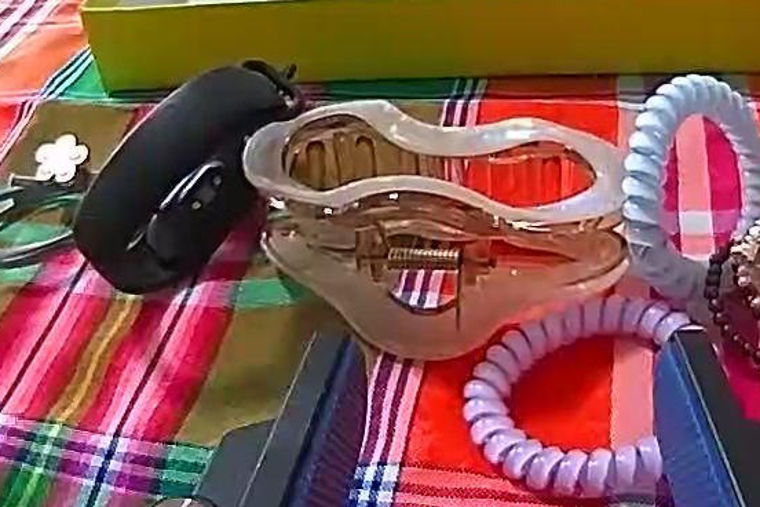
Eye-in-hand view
Operator: Any idea how wide the translucent gold-trimmed hair clip at <428, 234> is? In mm, please. Answer in JSON.
Robot: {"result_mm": 55}
Operator: How long is the translucent gold-trimmed hair clip at <428, 234> in actual size? In mm, please. Answer in JSON.
Robot: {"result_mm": 83}
